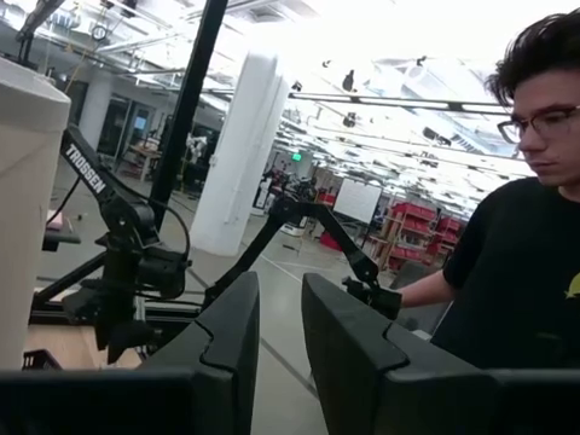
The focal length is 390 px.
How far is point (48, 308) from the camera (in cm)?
79.5
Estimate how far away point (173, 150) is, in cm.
80.2
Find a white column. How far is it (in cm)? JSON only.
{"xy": [238, 161], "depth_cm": 357.1}
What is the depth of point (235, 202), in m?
3.63
